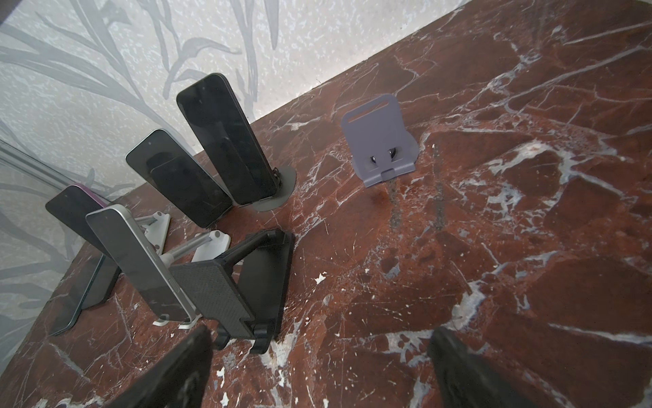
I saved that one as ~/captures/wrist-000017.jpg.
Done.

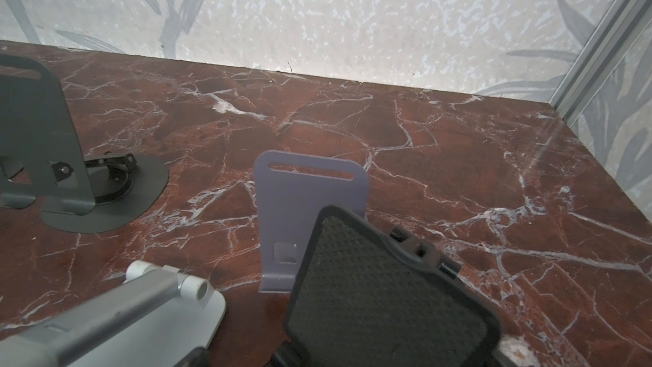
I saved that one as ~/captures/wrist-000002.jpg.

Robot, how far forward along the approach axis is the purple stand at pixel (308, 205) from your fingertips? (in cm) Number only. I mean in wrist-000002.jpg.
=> 6.5
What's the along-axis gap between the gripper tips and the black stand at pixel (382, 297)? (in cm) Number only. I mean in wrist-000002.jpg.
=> 0.9
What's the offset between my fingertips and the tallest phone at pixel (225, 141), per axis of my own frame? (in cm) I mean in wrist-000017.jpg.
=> 10.9 left; 2.7 up; 22.4 forward
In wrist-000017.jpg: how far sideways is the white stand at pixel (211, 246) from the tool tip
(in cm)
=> 15.5 left
